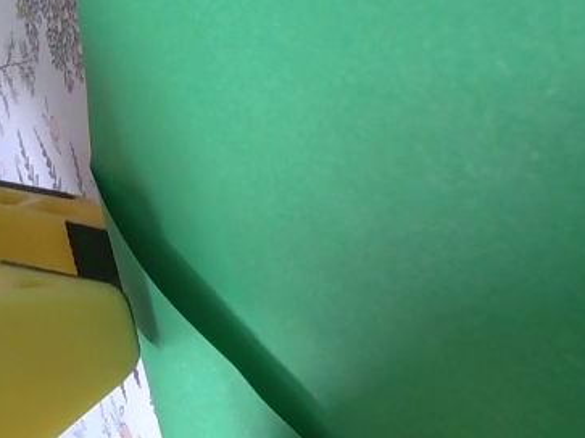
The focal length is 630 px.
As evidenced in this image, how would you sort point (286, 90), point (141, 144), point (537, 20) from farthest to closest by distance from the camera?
point (141, 144)
point (286, 90)
point (537, 20)

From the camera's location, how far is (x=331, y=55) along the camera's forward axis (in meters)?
0.07

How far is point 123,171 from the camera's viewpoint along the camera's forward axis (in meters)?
0.11

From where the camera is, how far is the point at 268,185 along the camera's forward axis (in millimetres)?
82

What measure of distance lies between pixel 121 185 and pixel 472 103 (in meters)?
0.07

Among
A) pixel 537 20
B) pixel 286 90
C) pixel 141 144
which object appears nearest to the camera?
pixel 537 20

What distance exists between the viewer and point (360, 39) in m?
0.07

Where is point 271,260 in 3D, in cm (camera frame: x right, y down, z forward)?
(-0.3, 0.6, 8.5)

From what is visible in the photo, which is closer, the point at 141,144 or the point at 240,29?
the point at 240,29

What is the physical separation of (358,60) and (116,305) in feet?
0.18

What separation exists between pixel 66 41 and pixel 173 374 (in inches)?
3.71

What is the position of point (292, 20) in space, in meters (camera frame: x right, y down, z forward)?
(0.000, -0.022, 0.072)

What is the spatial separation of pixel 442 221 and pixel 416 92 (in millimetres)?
13

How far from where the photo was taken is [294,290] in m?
0.08

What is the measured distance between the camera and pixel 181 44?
0.293ft

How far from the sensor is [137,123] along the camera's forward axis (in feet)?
0.34

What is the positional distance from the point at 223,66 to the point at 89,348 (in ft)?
0.15

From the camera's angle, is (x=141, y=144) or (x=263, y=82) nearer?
(x=263, y=82)

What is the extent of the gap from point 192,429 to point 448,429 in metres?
0.06

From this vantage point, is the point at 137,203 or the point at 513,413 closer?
the point at 513,413

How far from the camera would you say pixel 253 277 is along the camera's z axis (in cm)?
9.0

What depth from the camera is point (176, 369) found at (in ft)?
0.37

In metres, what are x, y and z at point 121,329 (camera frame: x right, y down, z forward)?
(-0.028, 0.018, 0.099)
